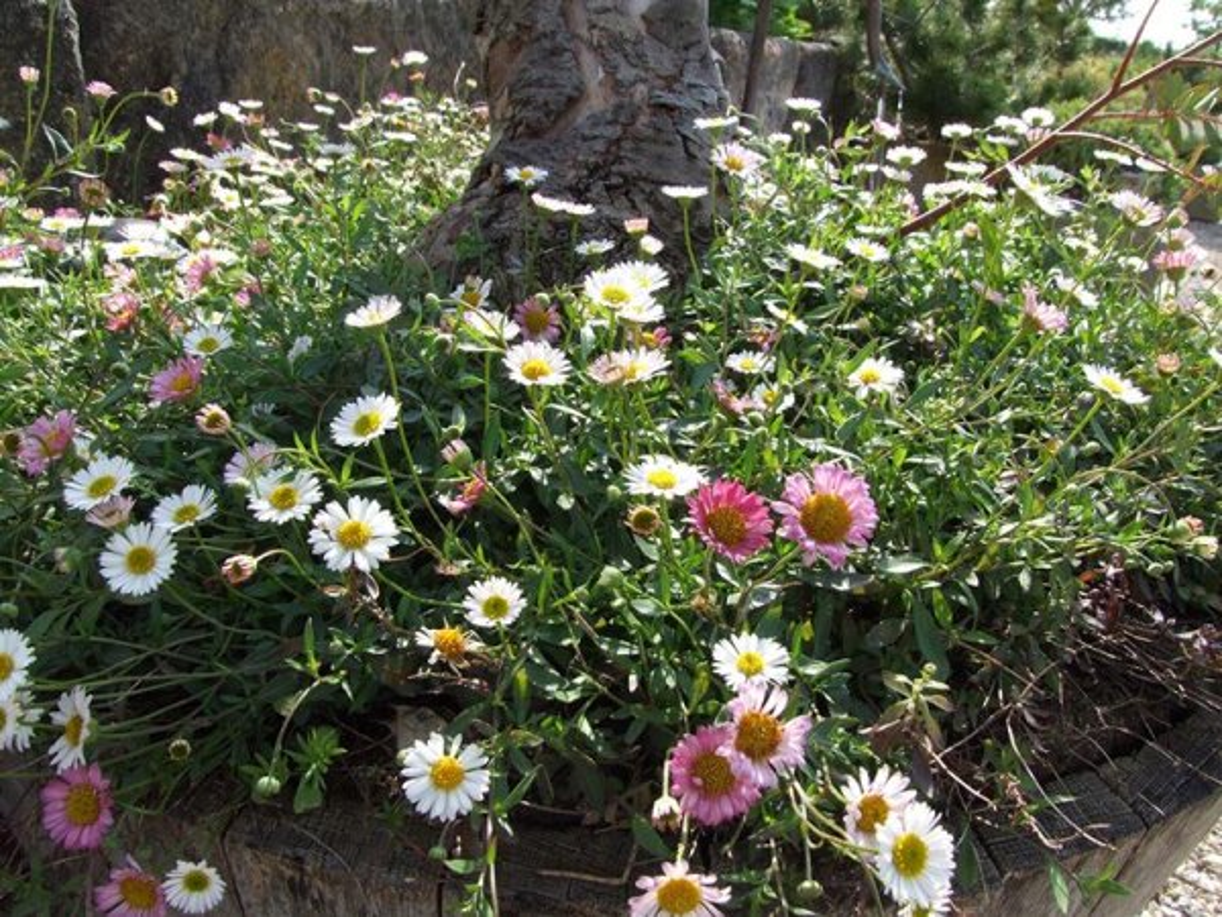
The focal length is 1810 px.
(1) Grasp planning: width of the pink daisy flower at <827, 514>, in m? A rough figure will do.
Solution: approx. 0.02m
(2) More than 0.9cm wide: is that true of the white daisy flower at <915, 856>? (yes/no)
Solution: yes
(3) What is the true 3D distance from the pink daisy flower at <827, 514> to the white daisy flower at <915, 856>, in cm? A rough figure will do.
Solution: approx. 8cm
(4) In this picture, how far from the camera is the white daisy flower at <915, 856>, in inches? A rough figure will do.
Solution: approx. 15in
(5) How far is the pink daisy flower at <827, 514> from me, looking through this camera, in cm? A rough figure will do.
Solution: approx. 41cm
